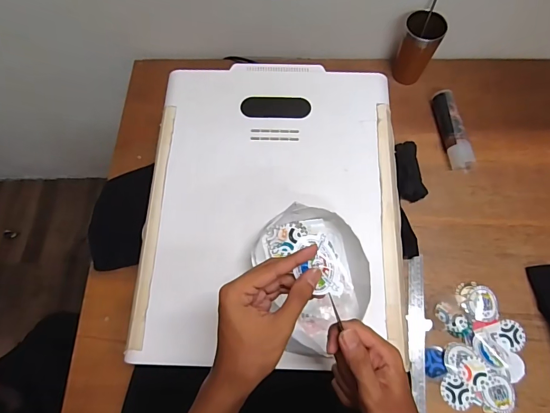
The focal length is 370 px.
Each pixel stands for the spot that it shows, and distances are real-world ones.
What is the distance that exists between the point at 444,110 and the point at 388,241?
0.40 meters

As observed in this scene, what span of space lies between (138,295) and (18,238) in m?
1.39

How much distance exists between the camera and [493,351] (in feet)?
2.12

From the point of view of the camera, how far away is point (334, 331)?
37.7 centimetres

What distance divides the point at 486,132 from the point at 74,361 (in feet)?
3.12

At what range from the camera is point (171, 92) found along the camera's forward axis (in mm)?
681

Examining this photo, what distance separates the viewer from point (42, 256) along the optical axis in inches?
62.32

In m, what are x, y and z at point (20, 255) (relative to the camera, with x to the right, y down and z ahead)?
(-1.077, 0.207, 1.578)

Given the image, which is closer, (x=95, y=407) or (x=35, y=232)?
(x=95, y=407)

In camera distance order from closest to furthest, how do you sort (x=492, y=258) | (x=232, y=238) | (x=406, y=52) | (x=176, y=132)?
(x=232, y=238) < (x=176, y=132) < (x=492, y=258) < (x=406, y=52)

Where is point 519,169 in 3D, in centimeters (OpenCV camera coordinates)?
(52.1, -8.0, 77.8)

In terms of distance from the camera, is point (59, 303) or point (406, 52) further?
point (59, 303)

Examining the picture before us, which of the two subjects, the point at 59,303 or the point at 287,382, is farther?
the point at 59,303

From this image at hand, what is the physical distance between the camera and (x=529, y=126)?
0.82 metres

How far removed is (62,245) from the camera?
160.9 centimetres

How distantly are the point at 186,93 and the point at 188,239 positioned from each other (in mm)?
276

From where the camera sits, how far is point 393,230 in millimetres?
574

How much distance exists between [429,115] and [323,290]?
63.0 centimetres

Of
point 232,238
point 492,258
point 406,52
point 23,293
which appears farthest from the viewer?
point 23,293

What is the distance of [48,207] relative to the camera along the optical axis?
65.42 inches

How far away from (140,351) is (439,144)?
704mm

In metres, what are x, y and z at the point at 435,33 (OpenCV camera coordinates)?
(0.331, -0.356, 0.756)

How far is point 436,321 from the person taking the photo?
675 millimetres
